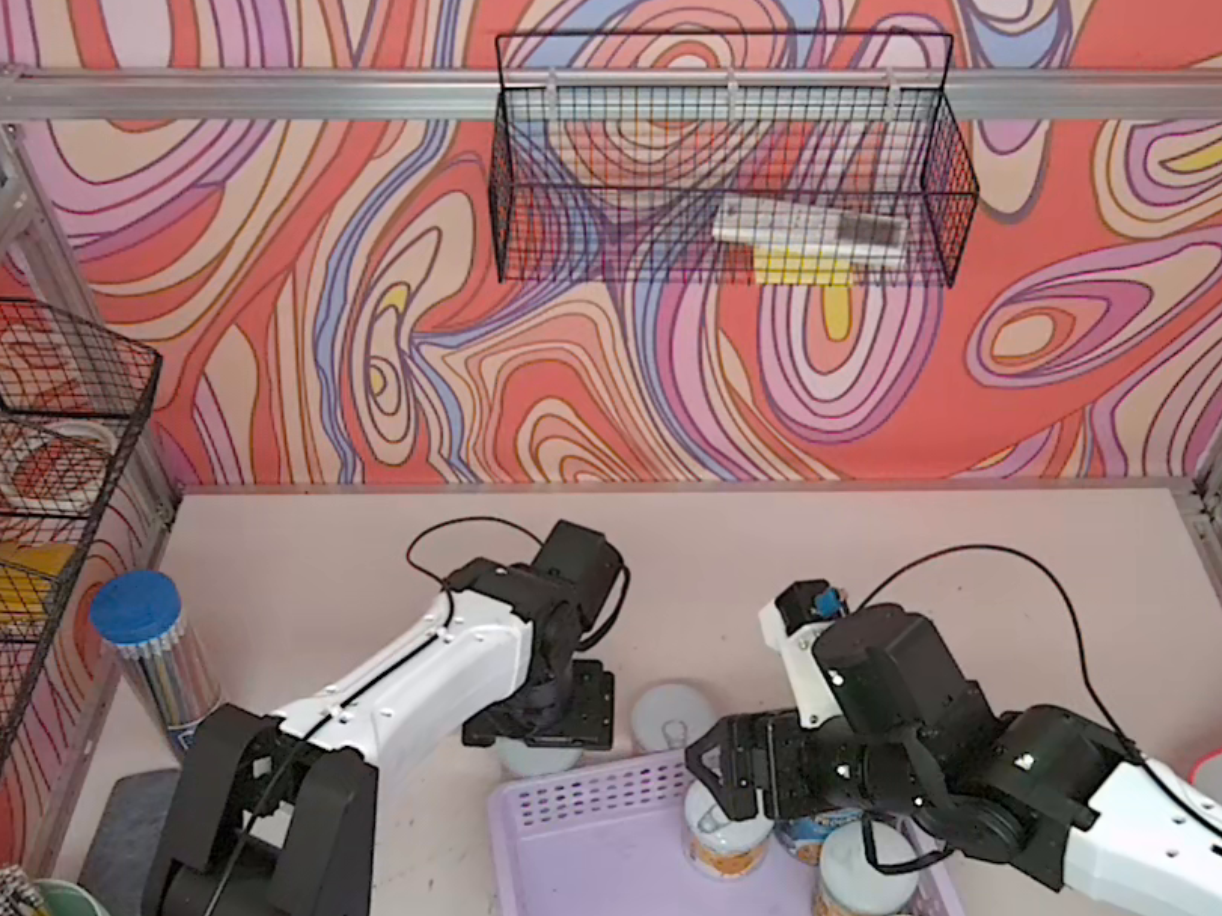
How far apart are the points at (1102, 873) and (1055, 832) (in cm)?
2.8
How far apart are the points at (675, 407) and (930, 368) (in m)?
0.27
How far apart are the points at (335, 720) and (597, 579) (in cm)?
28.5
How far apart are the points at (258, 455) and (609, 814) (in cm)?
59.4
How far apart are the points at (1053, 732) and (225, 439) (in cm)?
95.1
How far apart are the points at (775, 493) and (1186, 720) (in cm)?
48.6
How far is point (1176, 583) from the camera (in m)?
1.16
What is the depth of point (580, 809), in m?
0.95
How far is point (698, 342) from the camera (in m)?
1.13
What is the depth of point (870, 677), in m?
0.59
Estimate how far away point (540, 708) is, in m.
0.81
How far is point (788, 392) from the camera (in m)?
1.18
